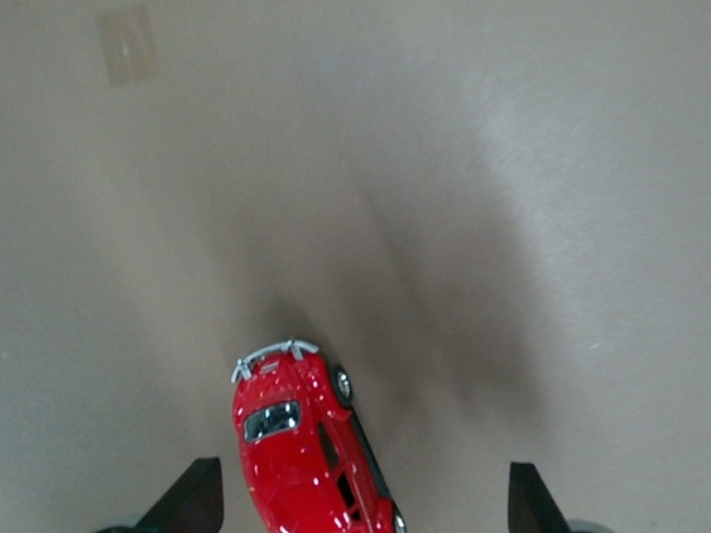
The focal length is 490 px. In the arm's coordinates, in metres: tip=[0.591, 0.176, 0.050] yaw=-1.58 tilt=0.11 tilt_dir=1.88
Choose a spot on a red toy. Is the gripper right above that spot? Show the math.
Red toy: pixel (318, 490)
Going straight down, the gripper lands at: (388, 415)
Error right in the picture ≈ -0.022 m
Error up in the picture ≈ -0.016 m
Picture right, in the arm's axes = (cos(yaw), sin(yaw)) = (cos(-1.58), sin(-1.58)) = (-0.009, -1.000)
Picture up, in the arm's axes = (-sin(yaw), cos(yaw)) = (1.000, -0.009)
Move = error right × picture right + error up × picture up = -0.022 × (-0.009, -1.000) + (-0.016) × (1.000, -0.009) = (-0.016, 0.022) m
Goal = tip + move = (0.591, 0.176) + (-0.016, 0.022) = (0.575, 0.198) m
Distance to move = √((-0.016)² + 0.022²) = 0.027 m
Lined up (within 0.02 m)? 0.027 ≥ 0.02, so no
